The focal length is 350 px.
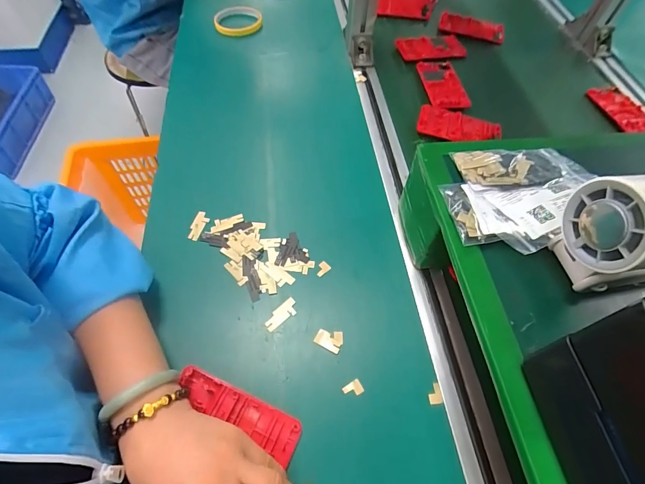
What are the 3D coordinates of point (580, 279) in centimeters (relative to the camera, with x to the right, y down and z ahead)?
(19.5, 2.9, 26.7)

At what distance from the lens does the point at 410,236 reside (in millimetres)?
404

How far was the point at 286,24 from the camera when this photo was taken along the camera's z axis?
2.622 ft

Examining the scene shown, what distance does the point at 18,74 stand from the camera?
5.004 feet

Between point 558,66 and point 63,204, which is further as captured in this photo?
point 558,66

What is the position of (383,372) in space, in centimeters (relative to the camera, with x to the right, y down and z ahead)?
(15.8, 33.5, 91.1)

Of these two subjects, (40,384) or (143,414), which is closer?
(40,384)

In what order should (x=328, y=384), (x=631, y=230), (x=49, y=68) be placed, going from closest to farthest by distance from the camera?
1. (x=631, y=230)
2. (x=328, y=384)
3. (x=49, y=68)

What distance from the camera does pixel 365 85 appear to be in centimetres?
58.6

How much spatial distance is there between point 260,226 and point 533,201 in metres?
0.288

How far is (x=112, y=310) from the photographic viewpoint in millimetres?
305

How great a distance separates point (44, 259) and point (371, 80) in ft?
1.682

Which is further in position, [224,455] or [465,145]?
[465,145]

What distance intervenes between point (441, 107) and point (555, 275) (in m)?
0.347

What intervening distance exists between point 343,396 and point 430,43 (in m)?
0.826

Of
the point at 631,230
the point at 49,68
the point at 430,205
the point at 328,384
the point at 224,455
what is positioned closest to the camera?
the point at 631,230

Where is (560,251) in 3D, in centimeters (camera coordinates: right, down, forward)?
(19.2, 0.8, 28.5)

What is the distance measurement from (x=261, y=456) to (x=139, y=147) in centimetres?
91.5

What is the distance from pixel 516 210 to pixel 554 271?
5.9 cm

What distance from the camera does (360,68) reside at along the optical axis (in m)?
0.597

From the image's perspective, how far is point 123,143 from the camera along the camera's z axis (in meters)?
0.947

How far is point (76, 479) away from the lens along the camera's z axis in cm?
20.4

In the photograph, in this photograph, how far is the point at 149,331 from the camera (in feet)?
1.043
